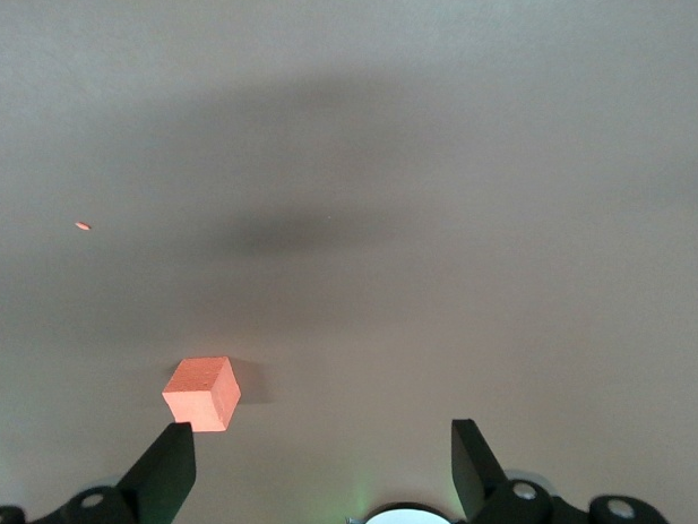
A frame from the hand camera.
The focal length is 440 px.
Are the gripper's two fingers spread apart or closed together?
Spread apart
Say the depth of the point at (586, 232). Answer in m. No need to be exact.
0.42 m
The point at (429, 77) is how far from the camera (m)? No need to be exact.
0.37 m
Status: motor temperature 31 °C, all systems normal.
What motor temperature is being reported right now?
The motor temperature is reported as 31 °C.
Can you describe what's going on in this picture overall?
A mostly bare grey surface is seen from a gripper's camera, with dark gripper fingers reaching in along the bottom edge. A salmon-orange block sits near the left finger, and a tiny orange speck lies farther up on the left. A bright white rounded shape peeks in at the bottom.
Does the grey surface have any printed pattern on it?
No, it looks plain, with only soft, blurry darker patches like shadows across it.
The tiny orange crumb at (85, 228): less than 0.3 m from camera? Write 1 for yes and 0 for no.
0
